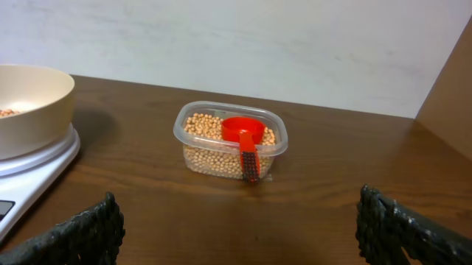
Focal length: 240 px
Depth to the scale at x=44, y=163, please. Use inches. Leave out the unit. 11.5
Work out how far left or right the scale at x=44, y=163 is from the claw. Use inches. left 9.2
